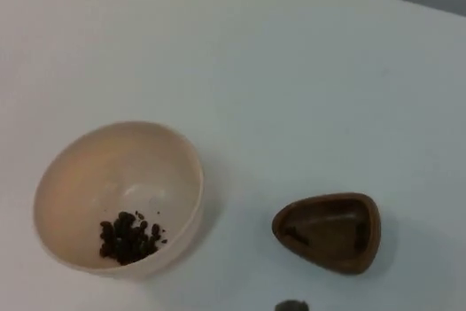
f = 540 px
width across the small brown teardrop-shaped cup (cm)	9
Distance (the beige bowl at (130, 167), the small brown teardrop-shaped cup at (333, 229)) (cm)	20
